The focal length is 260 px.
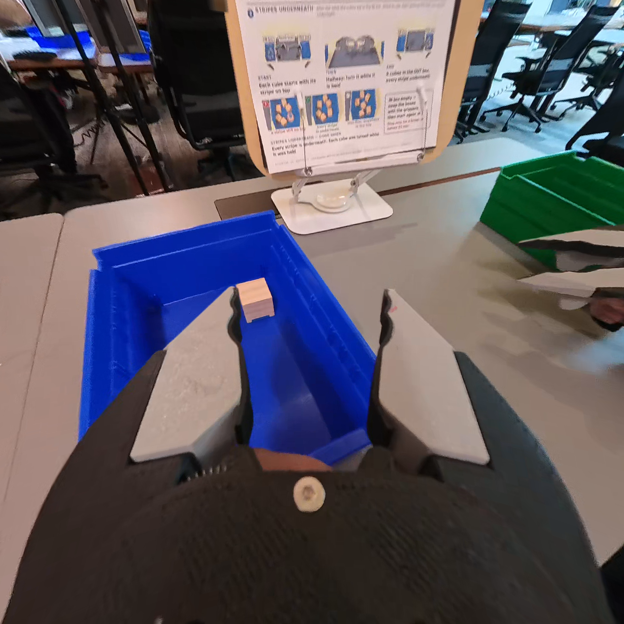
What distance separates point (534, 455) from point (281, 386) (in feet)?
0.865

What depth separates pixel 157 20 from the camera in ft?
3.906

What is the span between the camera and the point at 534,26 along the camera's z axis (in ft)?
7.898

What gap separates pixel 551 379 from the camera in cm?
32.3

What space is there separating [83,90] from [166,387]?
5.178 meters

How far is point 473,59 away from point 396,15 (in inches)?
117.41

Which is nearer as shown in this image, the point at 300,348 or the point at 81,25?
the point at 300,348

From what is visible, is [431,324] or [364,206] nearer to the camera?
[431,324]

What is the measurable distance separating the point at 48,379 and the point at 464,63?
69.1 centimetres

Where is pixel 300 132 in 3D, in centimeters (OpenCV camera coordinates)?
(-1.6, -24.2, 35.2)

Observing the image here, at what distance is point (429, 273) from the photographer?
43.4cm

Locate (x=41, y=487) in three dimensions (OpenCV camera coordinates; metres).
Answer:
(-0.247, 0.160, 0.239)

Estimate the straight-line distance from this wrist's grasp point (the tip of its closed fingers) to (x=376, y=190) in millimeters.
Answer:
544

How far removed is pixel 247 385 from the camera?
7.7 centimetres

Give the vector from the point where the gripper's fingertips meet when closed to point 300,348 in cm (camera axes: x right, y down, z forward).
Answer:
(-1.4, 6.1, 18.1)

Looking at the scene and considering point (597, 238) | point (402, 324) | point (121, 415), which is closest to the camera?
point (121, 415)

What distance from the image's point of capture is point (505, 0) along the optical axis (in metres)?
1.979

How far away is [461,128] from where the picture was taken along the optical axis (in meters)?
2.971

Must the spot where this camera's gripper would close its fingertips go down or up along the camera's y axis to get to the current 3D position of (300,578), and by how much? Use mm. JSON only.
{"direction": "down", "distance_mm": 55}

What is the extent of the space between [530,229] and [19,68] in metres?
2.351

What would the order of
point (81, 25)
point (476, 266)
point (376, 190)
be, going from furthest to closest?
point (81, 25), point (376, 190), point (476, 266)

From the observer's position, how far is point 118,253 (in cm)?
30.1

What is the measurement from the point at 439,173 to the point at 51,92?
2100 mm

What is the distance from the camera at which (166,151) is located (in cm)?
247.4

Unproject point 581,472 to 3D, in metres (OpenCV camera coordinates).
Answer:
(0.269, 0.160, 0.261)

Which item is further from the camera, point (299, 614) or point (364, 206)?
point (364, 206)

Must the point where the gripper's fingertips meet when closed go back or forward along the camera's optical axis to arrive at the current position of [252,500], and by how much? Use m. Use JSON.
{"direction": "back", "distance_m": 0.104}
